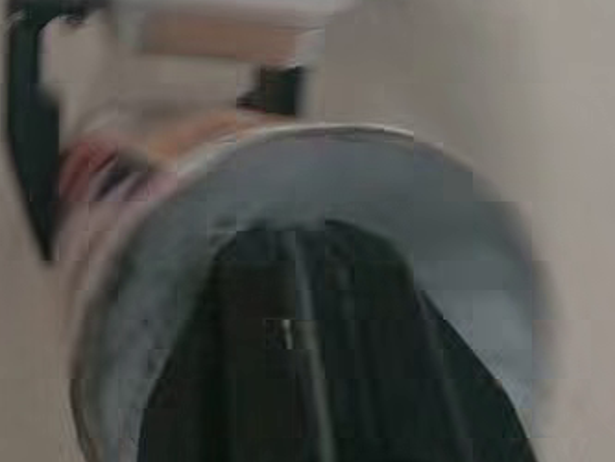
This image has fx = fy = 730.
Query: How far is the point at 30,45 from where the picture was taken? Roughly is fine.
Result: 7 in
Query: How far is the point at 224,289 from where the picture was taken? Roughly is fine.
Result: 3 in
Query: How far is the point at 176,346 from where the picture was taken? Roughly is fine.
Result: 3 in
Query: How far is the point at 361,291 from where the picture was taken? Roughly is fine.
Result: 3 in
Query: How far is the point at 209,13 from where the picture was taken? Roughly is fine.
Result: 5 in
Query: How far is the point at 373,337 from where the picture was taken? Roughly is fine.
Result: 3 in
